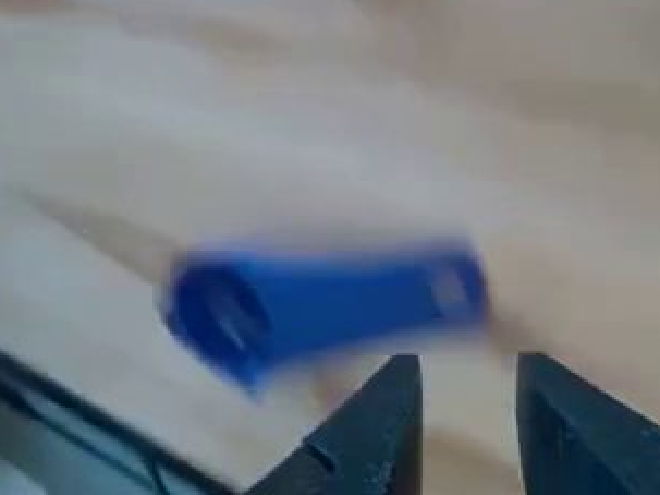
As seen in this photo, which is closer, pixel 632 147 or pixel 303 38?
pixel 632 147

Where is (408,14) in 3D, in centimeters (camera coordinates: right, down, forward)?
(2.3, -6.6, 20.0)

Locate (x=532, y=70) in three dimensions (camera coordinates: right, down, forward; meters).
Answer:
(0.054, -0.047, 0.184)

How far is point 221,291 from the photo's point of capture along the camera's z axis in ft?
0.901

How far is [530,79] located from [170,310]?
171 mm

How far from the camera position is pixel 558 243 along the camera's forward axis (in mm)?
198

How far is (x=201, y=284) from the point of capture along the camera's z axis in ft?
0.909

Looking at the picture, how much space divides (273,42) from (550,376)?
17.1 centimetres

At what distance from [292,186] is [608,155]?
0.114 m

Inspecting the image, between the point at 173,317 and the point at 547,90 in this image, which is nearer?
the point at 547,90

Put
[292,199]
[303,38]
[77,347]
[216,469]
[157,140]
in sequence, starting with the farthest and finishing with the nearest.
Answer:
[77,347], [216,469], [157,140], [292,199], [303,38]

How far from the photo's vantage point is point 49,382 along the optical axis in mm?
444

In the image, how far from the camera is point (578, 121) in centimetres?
18.1

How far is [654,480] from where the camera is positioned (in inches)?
2.49

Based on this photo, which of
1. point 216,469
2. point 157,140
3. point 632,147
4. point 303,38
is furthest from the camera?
point 216,469

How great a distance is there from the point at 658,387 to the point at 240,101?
0.545ft

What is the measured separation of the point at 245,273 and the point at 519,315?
0.100 meters

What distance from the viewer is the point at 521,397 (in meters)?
0.098

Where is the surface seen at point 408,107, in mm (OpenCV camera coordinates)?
(24, -42, 212)

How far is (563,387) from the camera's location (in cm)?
8.8

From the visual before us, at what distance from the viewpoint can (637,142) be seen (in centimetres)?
17.3

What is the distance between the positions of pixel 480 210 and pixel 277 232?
0.087 m

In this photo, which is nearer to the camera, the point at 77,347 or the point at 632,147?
the point at 632,147
